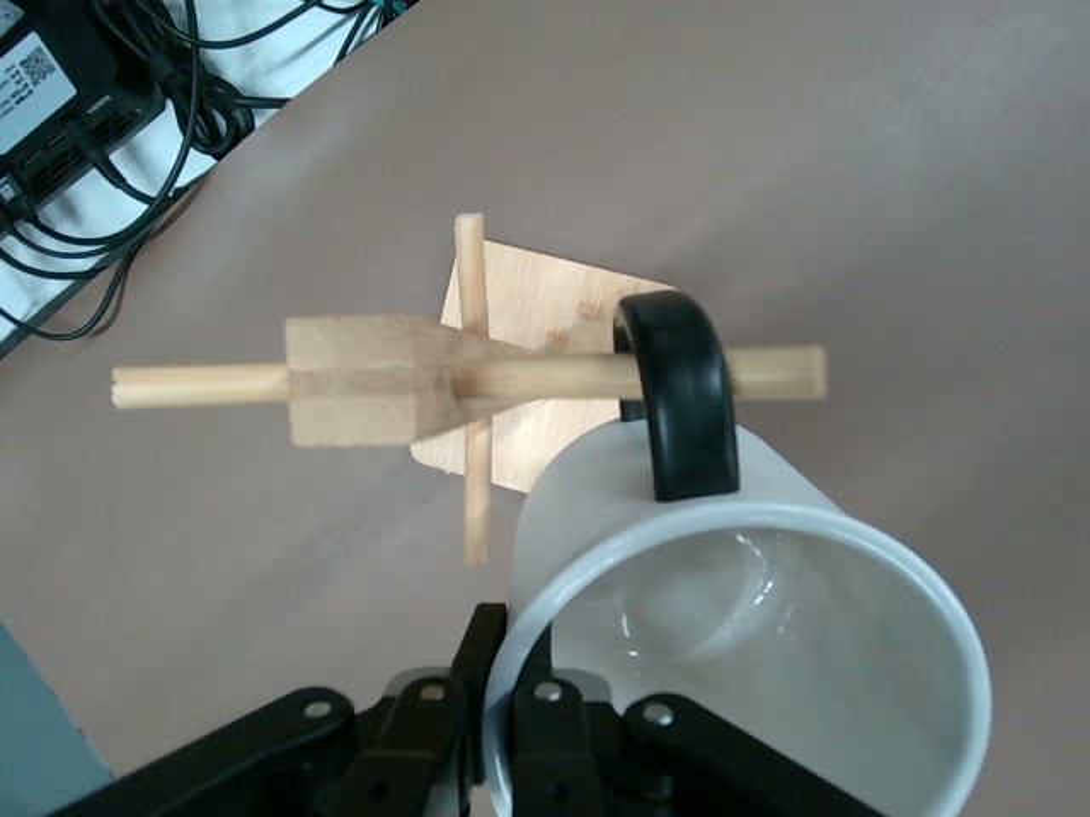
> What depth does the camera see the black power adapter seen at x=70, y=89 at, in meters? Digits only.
0.448
